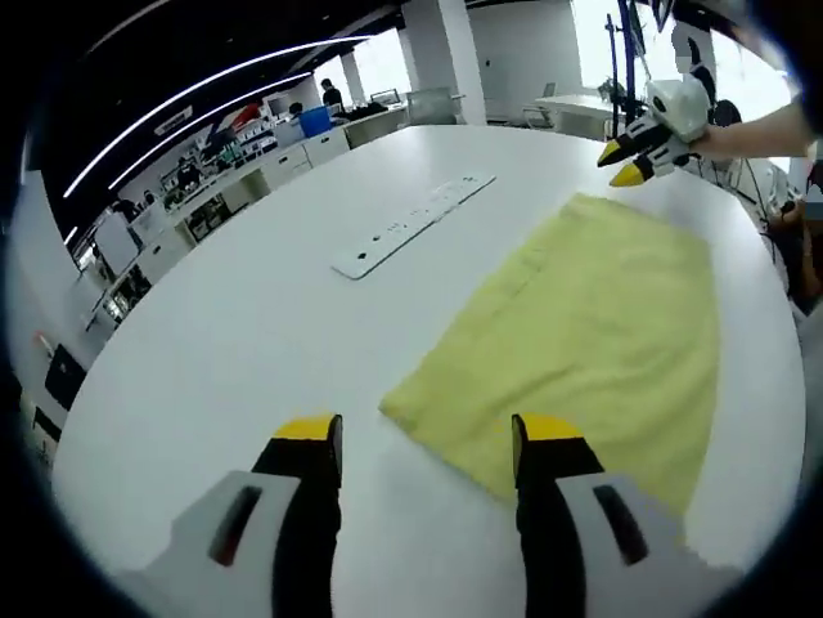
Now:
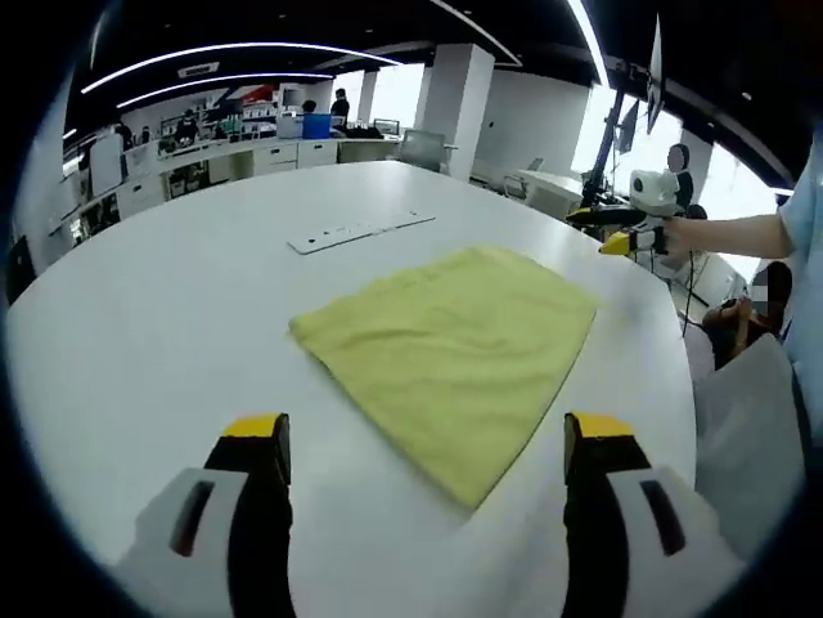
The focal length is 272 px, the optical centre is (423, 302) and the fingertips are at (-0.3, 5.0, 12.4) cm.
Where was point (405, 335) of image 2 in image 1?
[551, 381]
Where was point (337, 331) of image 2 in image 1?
[458, 404]
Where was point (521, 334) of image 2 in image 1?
[666, 323]
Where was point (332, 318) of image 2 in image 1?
[442, 384]
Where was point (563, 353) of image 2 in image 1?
[709, 333]
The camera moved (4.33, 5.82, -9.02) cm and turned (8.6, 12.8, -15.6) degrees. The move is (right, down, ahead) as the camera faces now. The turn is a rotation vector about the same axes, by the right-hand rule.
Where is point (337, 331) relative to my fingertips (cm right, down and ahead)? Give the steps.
Same point in image 1: (458, 404)
Lens distortion: small
Corrected for the turn = (458, 404) rotated by (-8.6, -12.8, 15.6) degrees = (361, 452)
Shift in y = 452 − 331 = 121 px
Pixels from centre = 452 − 302 = 150 px
Depth = (focal length × move down − pixels from centre × move ahead) / shift = (272 × 5.82 − 150 × (-9.02)) / 121 = (1583.04 − (-1353)) / 121 = 2936.04 / 121 = 24.3 cm
Right of the camera ≈ -8.0 cm
Down from the camera ≈ 2.7 cm
From the fingertips = (right, down, depth) − fingertips = (-8.0, 2.7, 24.3) − (-0.3, 5.0, 12.4) = (-7.7, -2.3, 11.9) cm
Between the fingers? no
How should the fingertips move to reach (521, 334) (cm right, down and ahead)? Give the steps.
Same point in image 1: (666, 323)
Lens distortion: too large to triangulate
Depth ≈ 28.2 cm
Right of the camera ≈ 10.6 cm
Down from the camera ≈ 3.4 cm
From the fingertips = (right, down, depth) − fingertips = (10.6, 3.4, 28.2) − (-0.3, 5.0, 12.4) = (10.9, -1.6, 15.8) cm
Between the fingers? no
